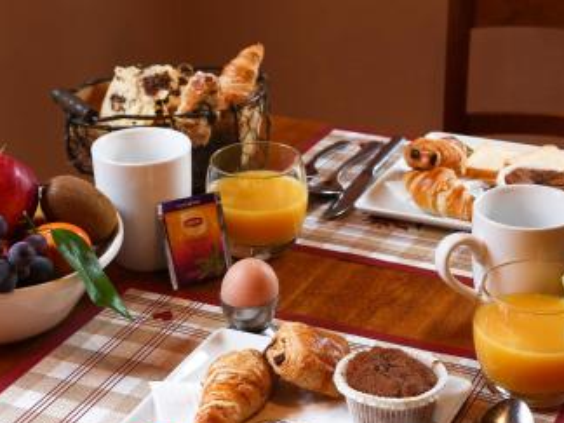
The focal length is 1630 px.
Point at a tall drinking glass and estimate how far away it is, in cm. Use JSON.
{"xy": [537, 329], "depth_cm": 113.4}
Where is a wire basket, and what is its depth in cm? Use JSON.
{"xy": [187, 122], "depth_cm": 138.5}
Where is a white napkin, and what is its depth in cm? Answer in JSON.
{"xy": [282, 416], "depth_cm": 114.2}
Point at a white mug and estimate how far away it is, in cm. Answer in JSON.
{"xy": [514, 232], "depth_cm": 120.1}
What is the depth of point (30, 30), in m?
1.792
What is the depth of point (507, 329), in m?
1.136
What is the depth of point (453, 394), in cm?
115.0
